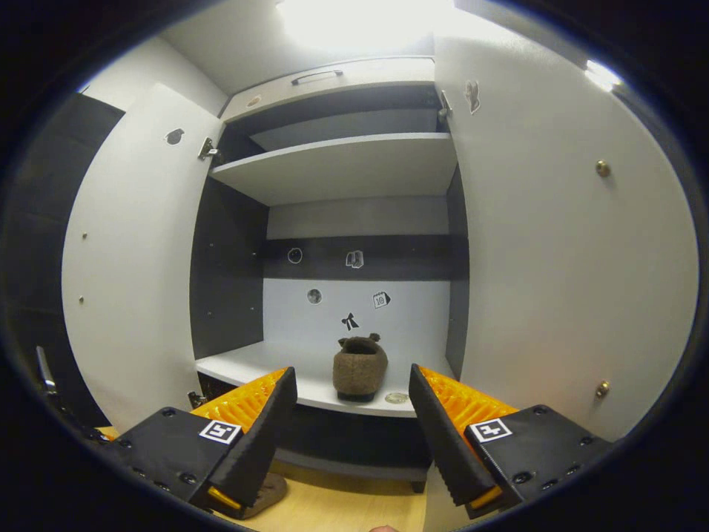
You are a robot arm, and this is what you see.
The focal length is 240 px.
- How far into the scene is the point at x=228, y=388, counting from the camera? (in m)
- The depth is 0.399 metres.
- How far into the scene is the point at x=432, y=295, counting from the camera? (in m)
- The depth is 0.516 metres.
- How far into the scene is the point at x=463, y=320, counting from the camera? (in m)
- The depth is 0.370 metres.
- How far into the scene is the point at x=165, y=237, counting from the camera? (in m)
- The depth is 0.300 metres.
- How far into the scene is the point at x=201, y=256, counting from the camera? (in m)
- The depth is 0.388 metres.
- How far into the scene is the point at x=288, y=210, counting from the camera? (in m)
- The depth is 0.622 metres.
